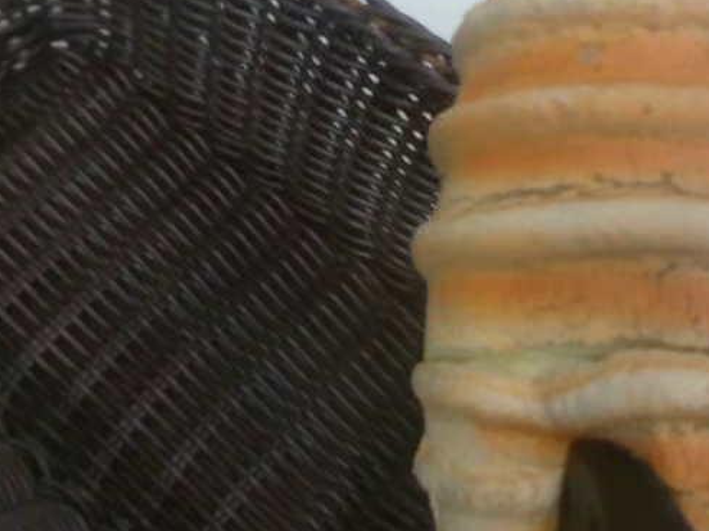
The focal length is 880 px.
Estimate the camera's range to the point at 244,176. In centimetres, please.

34

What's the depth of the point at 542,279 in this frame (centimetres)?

12

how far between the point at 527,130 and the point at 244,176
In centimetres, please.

22

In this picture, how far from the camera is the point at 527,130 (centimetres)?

12

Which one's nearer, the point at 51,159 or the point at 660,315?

point at 660,315

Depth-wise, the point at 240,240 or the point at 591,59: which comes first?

point at 591,59

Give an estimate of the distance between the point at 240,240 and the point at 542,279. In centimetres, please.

22

